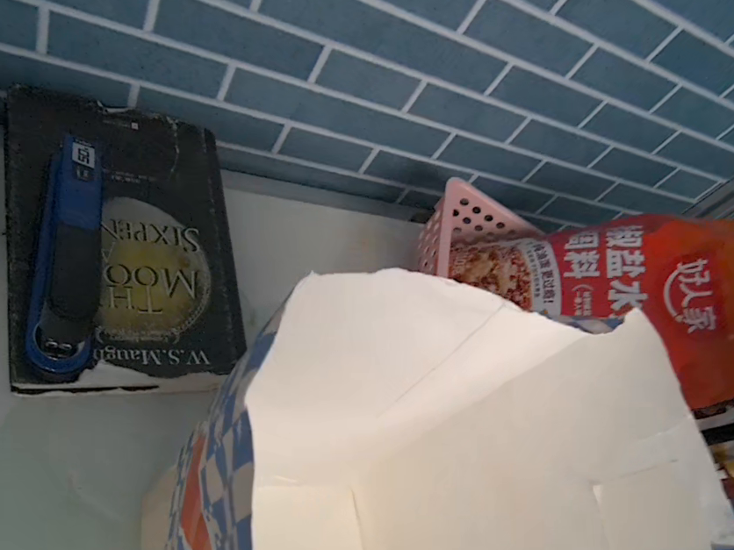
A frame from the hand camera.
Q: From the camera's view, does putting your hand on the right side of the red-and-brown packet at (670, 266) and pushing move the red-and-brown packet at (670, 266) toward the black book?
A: yes
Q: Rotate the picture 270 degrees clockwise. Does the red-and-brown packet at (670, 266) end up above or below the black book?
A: above
